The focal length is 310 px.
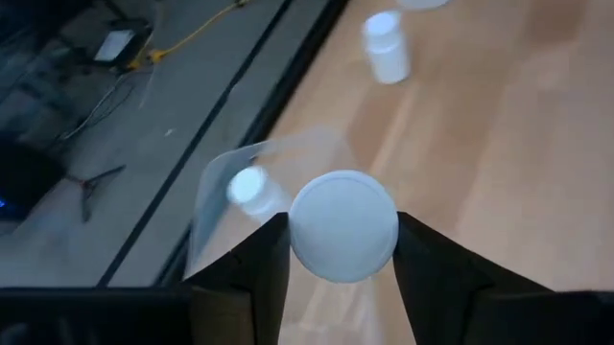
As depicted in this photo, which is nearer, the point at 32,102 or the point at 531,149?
the point at 531,149

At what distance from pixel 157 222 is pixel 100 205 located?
1.682ft

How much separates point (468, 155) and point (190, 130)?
1726mm

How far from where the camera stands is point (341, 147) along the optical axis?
0.341 metres

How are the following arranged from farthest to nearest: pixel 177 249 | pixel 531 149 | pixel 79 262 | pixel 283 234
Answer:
pixel 79 262, pixel 177 249, pixel 531 149, pixel 283 234

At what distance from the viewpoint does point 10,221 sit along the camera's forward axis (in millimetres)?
2008

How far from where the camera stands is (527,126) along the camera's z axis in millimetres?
275

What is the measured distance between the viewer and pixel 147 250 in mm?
1470

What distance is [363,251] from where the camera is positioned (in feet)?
0.312

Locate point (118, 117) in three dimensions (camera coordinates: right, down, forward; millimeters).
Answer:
(-1338, -408, 2153)

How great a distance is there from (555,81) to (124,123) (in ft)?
7.708

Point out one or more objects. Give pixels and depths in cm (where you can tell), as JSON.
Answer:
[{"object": "basket", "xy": [273, 172]}, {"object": "white pill bottle", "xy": [343, 225], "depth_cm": 9.6}, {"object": "cap", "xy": [297, 235], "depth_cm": 9.7}]

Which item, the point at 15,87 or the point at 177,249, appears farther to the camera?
the point at 15,87

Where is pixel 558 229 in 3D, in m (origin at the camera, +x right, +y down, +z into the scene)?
(0.186, 0.040, 0.230)

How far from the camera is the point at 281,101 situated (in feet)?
1.312

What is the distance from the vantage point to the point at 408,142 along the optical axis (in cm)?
31.2

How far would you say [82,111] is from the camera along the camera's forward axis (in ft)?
7.835

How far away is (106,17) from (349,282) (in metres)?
3.750
